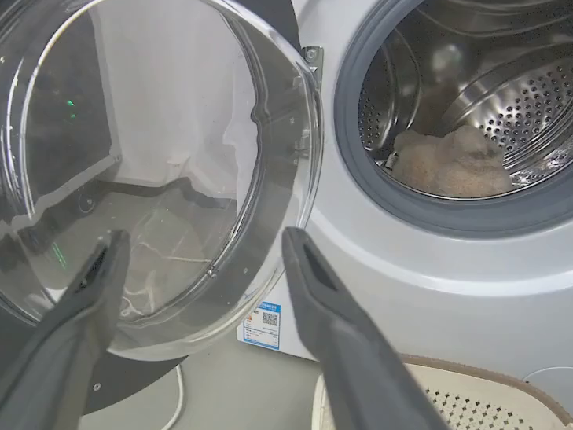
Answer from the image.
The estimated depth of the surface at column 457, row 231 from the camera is 558 mm.
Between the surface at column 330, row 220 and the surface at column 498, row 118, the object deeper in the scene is the surface at column 498, row 118.
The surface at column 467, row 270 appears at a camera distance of 574 mm.
